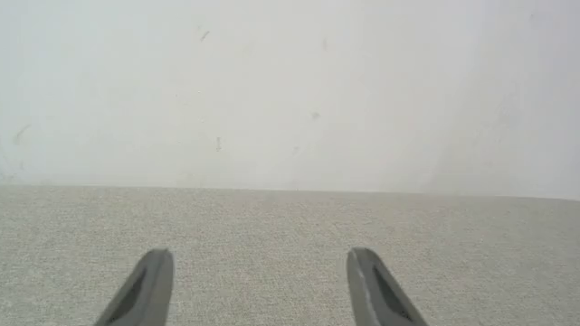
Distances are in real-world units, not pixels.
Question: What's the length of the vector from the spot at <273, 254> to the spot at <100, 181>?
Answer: 32.0 centimeters.

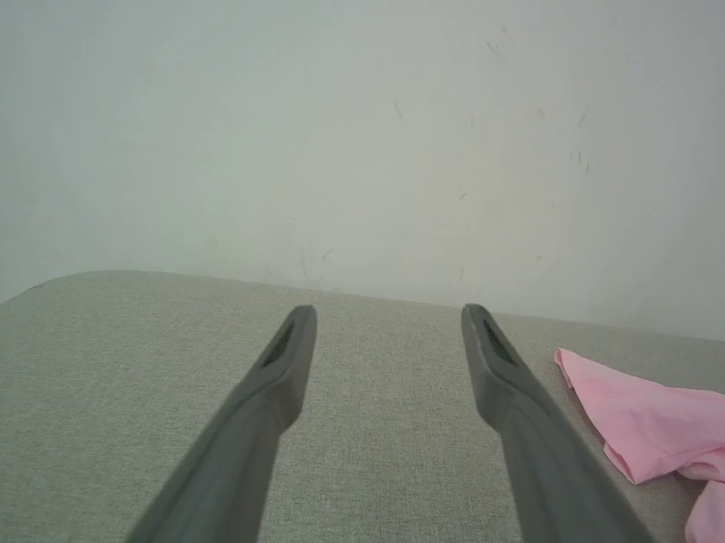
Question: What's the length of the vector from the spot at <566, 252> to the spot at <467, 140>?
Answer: 25.4 centimeters.

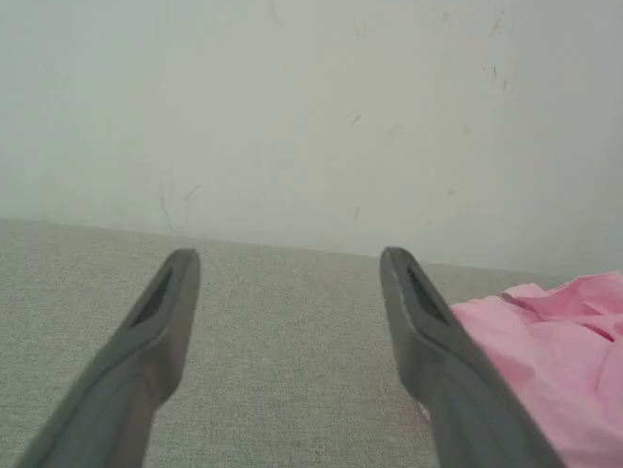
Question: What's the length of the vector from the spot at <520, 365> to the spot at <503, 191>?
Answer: 43.9 centimeters.

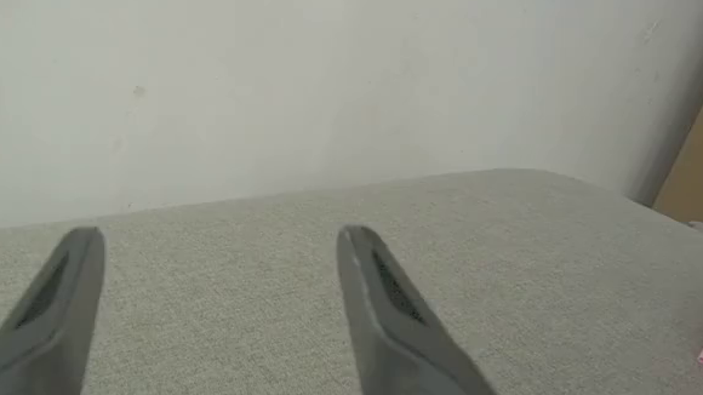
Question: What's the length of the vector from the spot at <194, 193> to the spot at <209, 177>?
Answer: 2.1 centimeters.

